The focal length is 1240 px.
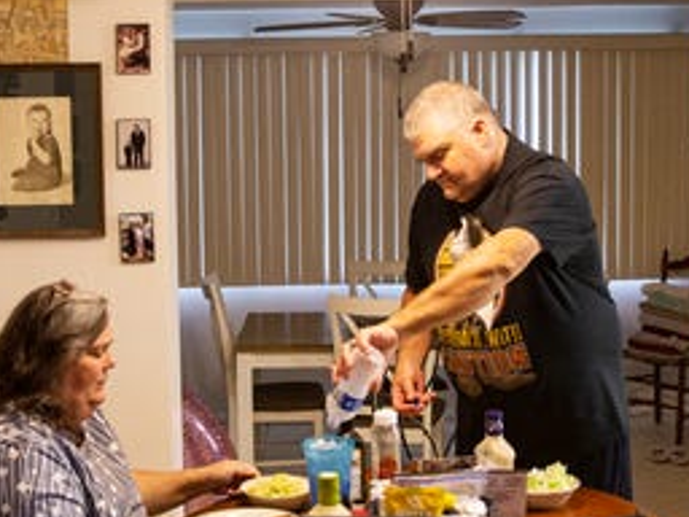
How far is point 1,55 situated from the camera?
153 inches

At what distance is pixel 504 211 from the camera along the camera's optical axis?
281 cm

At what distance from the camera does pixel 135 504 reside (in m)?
2.36

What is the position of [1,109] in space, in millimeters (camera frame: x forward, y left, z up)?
(3918, 1091, 475)

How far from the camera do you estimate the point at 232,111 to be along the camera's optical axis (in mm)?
7215

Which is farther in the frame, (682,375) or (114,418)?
(682,375)

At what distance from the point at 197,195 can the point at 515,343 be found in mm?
4631

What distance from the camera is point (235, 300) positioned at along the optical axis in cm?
728

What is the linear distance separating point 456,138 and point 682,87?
16.2 feet

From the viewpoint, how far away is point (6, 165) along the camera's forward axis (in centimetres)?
394

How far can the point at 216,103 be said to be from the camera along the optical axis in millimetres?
7189

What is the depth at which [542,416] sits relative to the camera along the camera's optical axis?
2.79 metres

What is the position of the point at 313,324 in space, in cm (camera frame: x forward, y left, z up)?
(551, 14, -29)

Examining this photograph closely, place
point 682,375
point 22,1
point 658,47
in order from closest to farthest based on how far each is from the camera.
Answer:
point 22,1 → point 682,375 → point 658,47

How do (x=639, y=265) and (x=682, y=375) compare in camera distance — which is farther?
(x=639, y=265)

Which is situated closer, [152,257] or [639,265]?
[152,257]

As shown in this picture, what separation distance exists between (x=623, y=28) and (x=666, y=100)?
50cm

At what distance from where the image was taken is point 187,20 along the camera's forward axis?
712 centimetres

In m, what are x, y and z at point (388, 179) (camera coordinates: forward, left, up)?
(7.29, -0.26, 0.47)

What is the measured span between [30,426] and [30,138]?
6.58 feet

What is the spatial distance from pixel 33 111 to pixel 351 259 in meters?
3.57

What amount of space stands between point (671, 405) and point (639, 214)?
1.28m

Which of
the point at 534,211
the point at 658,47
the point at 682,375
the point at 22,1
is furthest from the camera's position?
the point at 658,47
